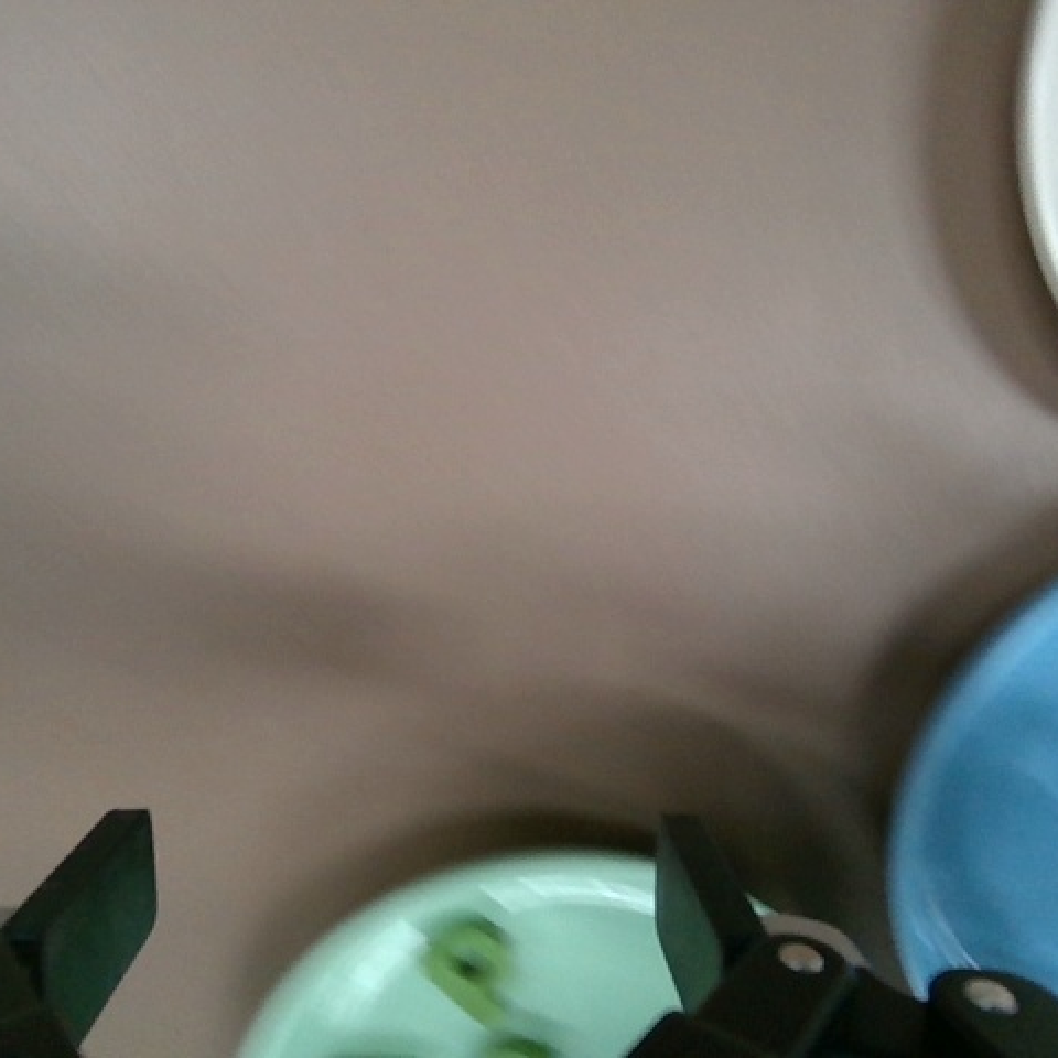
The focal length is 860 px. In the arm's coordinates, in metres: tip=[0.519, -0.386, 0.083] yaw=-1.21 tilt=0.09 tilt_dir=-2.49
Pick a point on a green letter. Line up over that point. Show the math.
Green letter: at (472, 959)
Spot straight below the gripper: (416, 694)
Offset right in the picture ~ 0.015 m
Offset up in the picture ~ -0.085 m
Picture right, in the arm's axes = (cos(yaw), sin(yaw)) = (cos(-1.21), sin(-1.21)) = (0.353, -0.936)
Picture up, in the arm's axes = (-sin(yaw), cos(yaw)) = (0.936, 0.353)
Move = offset right * picture right + offset up * picture up = 0.015 * (0.353, -0.936) + (-0.085) * (0.936, 0.353) = (-0.074, -0.044) m
New position = tip + move = (0.519, -0.386) + (-0.074, -0.044) = (0.445, -0.430) m
Distance to move = sqrt((-0.074)**2 + (-0.044)**2) = 0.086 m
Already lined up (within 0.02 m)? 0.086 >= 0.02, so no
